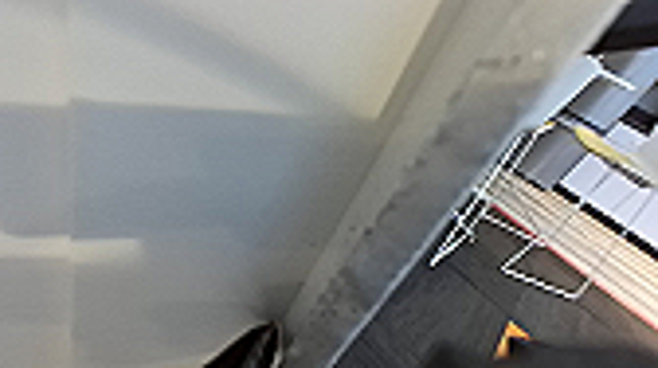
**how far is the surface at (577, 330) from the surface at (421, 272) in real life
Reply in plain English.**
distance from the surface at (421, 272) to the surface at (577, 330) is roughly 94 cm

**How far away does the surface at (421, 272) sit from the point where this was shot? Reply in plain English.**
The surface at (421, 272) has a depth from the camera of 173 cm.

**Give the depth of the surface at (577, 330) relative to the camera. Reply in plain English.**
The surface at (577, 330) is at a depth of 185 cm.

